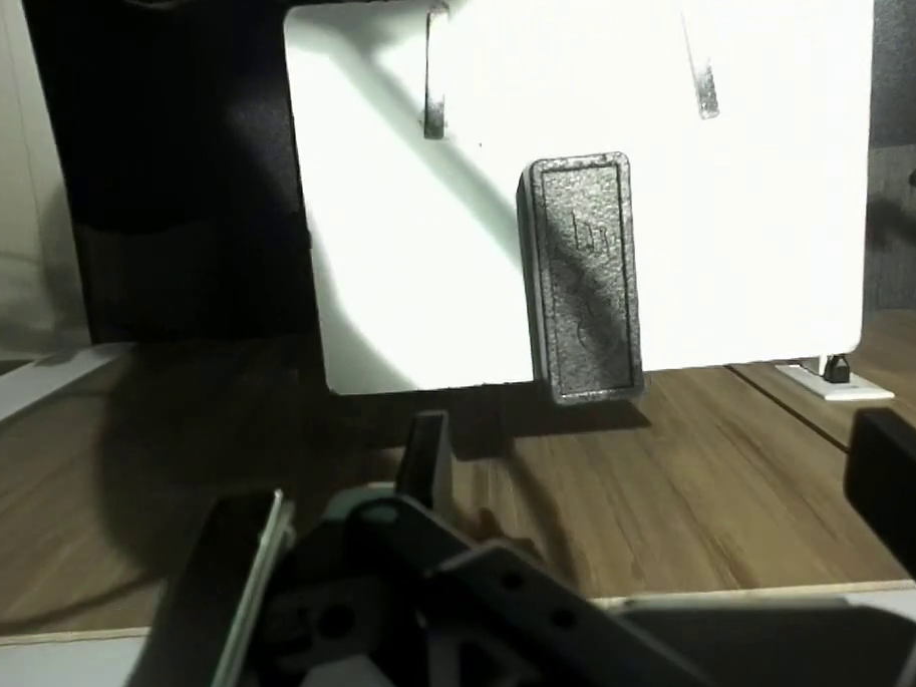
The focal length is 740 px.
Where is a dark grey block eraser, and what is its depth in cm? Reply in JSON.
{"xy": [577, 187], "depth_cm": 36.9}
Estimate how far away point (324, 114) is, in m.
0.38
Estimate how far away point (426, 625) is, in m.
0.10
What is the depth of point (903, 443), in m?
0.14
